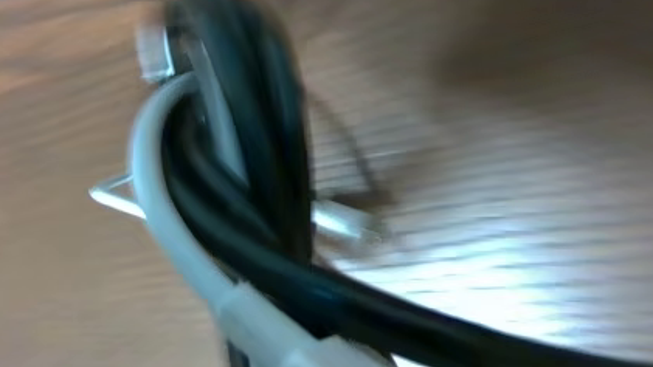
* **the point at (369, 321) depth value:** 3.1 inches
* **the point at (247, 318) vs the point at (613, 325) closest:** the point at (247, 318)
* **the point at (441, 349) vs the point at (504, 82) nearer:** the point at (441, 349)
* **depth to the point at (332, 14):** 6.0 inches
* **distance camera to the point at (537, 130):** 5.6 inches
